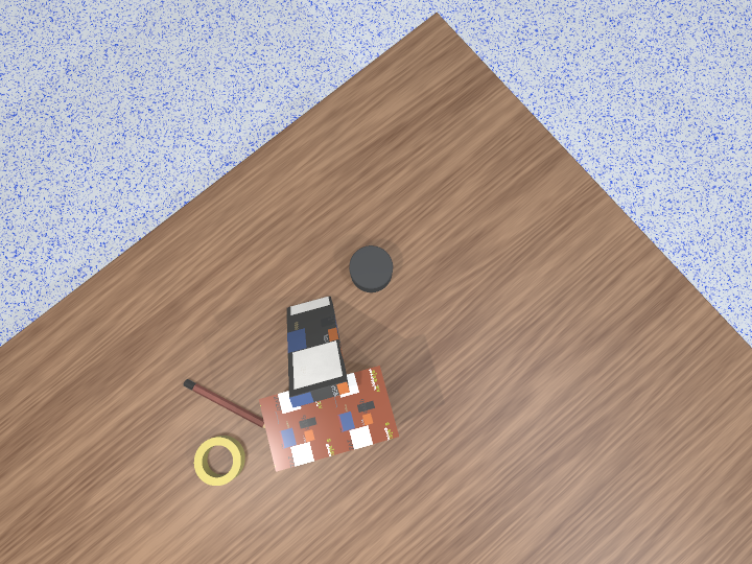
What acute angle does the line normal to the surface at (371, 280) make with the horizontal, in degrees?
about 90 degrees
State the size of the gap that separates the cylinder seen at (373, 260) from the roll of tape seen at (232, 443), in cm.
about 21 centimeters
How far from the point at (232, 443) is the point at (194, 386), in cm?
about 7 centimeters
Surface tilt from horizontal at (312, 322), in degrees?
about 54 degrees
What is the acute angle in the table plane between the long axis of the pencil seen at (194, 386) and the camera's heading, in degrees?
about 62 degrees
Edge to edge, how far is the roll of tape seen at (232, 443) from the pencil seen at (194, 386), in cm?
about 2 centimeters
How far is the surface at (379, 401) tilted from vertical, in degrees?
about 90 degrees
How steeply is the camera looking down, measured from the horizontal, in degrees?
about 80 degrees
